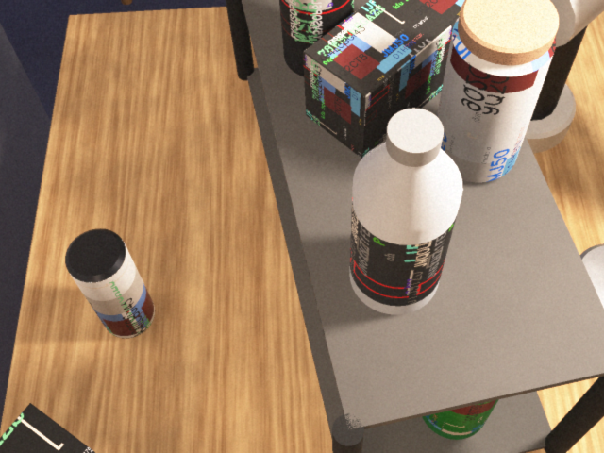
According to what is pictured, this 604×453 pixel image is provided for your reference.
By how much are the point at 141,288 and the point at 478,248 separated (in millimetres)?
321

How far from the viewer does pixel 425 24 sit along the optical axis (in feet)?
1.90

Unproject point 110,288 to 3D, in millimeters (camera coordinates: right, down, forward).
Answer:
(-167, 54, 667)

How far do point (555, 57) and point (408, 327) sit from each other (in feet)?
1.19

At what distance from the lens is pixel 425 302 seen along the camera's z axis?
54.0 cm

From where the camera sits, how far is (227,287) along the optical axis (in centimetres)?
78.8

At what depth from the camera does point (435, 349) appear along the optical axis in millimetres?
528

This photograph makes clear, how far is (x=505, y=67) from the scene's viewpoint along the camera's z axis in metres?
0.48

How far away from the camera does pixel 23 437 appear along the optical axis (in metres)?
0.49

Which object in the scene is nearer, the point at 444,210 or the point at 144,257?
the point at 444,210

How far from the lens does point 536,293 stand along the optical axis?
0.55m

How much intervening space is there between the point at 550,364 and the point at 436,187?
0.567ft

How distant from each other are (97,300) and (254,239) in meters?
0.19

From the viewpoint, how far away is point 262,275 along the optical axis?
2.603 ft

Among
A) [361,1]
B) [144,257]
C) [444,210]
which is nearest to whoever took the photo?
[444,210]

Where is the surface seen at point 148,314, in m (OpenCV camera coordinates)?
(-0.151, 0.087, 0.751)

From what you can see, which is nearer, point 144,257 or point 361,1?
point 361,1
